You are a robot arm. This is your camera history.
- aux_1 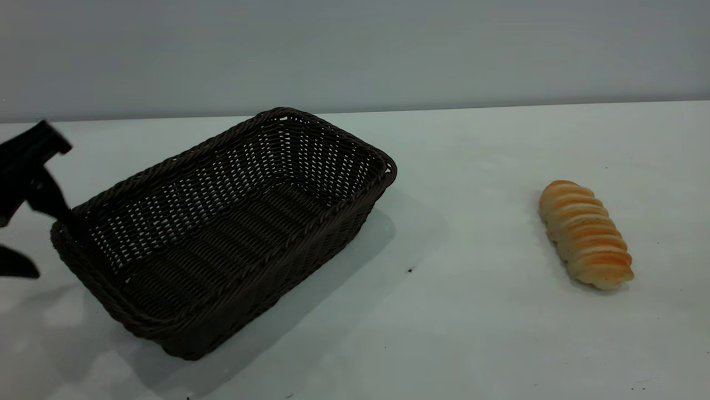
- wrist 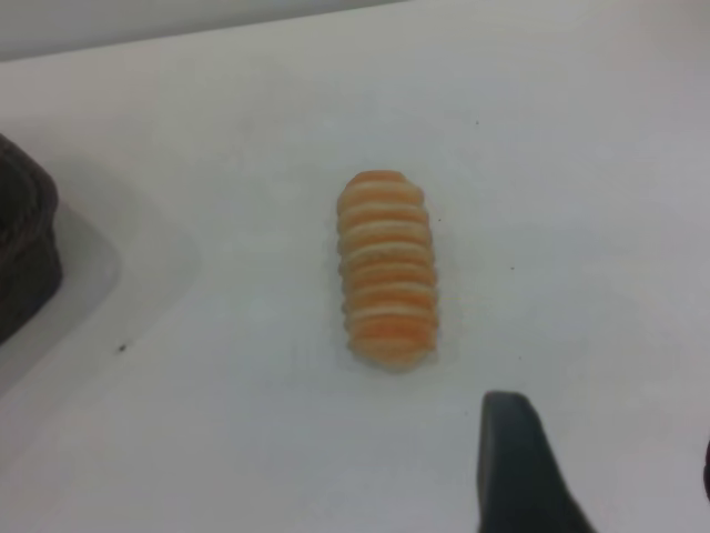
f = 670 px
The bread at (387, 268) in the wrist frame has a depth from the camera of 43 cm.
